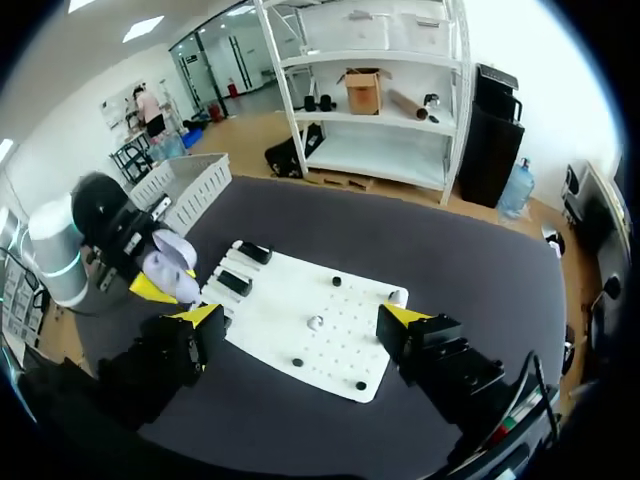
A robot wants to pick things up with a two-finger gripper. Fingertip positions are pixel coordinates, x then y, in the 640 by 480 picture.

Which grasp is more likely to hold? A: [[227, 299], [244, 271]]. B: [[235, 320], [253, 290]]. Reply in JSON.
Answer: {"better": "A", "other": "finger_hits_object"}

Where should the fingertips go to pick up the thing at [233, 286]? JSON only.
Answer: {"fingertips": [[232, 299], [246, 276]]}

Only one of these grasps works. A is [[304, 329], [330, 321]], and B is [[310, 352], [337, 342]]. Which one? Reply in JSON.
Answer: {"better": "A", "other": "misses"}

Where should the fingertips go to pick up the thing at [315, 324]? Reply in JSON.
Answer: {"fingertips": [[304, 321], [329, 329]]}

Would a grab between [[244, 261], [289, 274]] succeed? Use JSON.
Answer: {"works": false, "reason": "slips"}

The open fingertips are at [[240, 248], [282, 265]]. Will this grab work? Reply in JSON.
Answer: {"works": true}

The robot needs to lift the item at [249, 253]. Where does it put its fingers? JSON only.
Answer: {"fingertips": [[253, 267], [265, 246]]}

